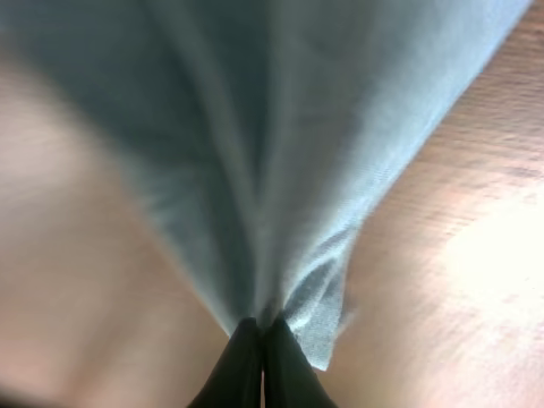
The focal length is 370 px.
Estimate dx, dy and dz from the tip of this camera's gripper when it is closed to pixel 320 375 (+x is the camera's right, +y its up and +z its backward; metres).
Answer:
(0.023, -0.039, -0.063)

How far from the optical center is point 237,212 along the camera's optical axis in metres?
0.117

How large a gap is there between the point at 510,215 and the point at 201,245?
0.096m

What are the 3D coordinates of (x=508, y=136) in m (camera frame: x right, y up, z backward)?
(0.057, 0.016, -0.090)

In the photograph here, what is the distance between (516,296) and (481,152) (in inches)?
1.98

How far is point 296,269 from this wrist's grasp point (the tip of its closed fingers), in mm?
29

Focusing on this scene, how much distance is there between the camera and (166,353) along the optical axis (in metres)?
0.179

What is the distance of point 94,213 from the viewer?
14.0 cm

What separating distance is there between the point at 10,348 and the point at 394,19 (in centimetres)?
27.0

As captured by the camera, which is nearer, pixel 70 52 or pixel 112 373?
pixel 70 52

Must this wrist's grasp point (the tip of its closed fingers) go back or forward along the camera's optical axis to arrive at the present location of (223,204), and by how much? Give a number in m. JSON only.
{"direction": "forward", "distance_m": 0.023}

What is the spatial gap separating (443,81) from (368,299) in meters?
0.075

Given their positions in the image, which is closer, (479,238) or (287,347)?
(287,347)

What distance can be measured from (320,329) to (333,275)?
27mm

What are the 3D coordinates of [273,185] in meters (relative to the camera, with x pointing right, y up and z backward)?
(0.000, 0.005, -0.108)

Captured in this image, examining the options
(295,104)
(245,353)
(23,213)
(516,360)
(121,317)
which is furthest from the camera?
(121,317)

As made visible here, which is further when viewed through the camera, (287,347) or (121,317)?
(121,317)

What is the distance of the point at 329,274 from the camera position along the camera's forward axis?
4.82 inches

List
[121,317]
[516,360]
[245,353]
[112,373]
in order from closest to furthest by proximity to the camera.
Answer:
[245,353] < [516,360] < [121,317] < [112,373]

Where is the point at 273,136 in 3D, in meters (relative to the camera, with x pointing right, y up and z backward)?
(0.000, 0.018, -0.101)

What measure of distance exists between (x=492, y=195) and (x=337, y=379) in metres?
0.100

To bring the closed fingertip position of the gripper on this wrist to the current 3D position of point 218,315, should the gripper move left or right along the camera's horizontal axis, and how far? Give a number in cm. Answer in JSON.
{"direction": "left", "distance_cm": 1.9}

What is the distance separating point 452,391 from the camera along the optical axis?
14.2 centimetres

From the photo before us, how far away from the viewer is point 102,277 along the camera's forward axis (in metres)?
0.160

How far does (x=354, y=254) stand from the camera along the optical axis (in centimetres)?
12.0

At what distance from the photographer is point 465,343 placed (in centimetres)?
12.8

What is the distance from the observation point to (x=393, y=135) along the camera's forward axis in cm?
9.5
